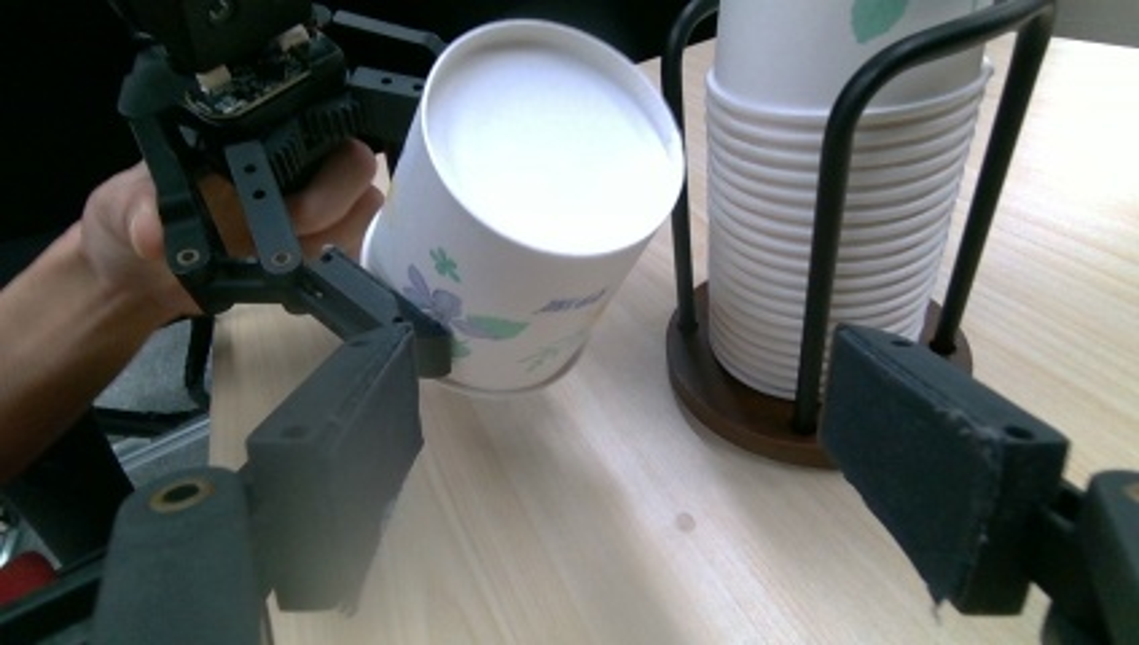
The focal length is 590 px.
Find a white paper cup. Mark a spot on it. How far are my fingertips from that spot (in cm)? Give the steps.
Where the fingertips would meet: at (614, 355), depth ≈ 11.2 cm
White paper cup: at (535, 181), depth ≈ 11.5 cm
Forward = object depth - fingertip depth = 11.5 - 11.2 = 0.3 cm
Right of the fingertips ≈ -1.5 cm
Down from the fingertips ≈ -3.4 cm
Total distance = √(forward² + right² + down²) = √(0.3² + (-1.5)² + (-3.4)²) = 3.7 cm
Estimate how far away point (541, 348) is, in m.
0.142
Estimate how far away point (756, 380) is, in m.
0.201
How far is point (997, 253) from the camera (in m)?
0.254
